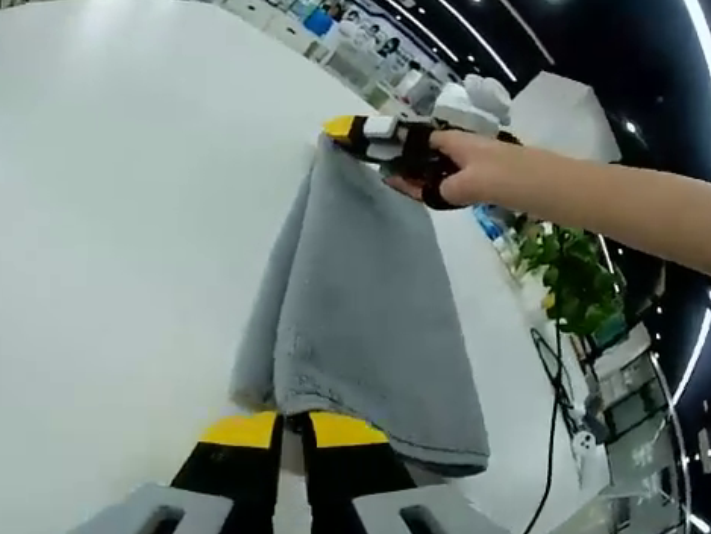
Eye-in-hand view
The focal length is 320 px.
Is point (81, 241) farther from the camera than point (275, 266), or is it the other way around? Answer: Point (275, 266).
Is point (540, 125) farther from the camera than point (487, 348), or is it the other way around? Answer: Point (540, 125).
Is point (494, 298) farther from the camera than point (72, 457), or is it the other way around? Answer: Point (494, 298).
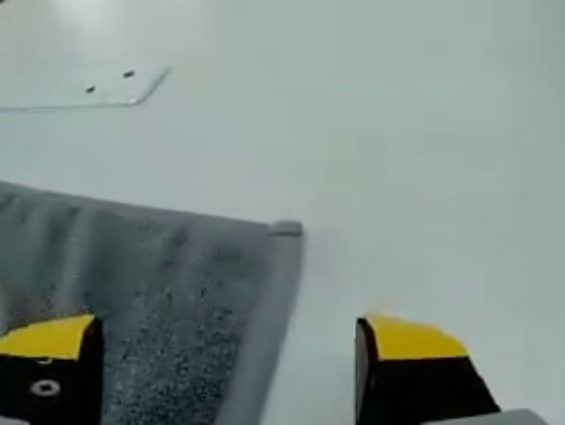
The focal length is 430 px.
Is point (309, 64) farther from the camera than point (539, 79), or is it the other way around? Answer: Point (309, 64).
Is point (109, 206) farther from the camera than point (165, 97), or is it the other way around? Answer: Point (165, 97).
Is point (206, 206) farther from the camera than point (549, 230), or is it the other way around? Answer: Point (206, 206).
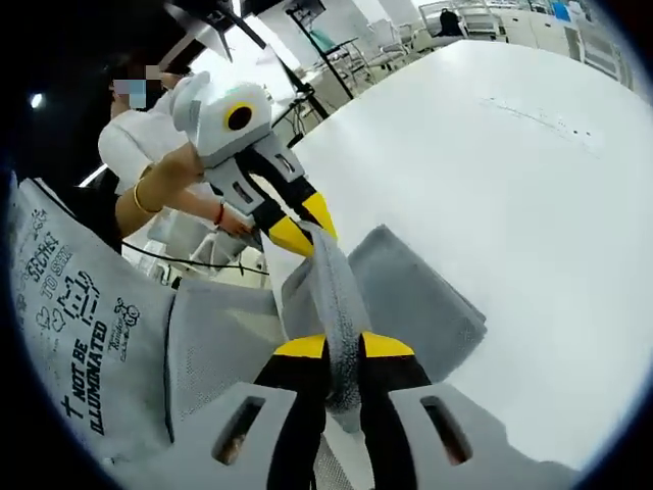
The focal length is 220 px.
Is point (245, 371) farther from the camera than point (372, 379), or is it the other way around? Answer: Point (245, 371).
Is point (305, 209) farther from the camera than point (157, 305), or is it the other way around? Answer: Point (157, 305).
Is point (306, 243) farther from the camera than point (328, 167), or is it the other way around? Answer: Point (328, 167).
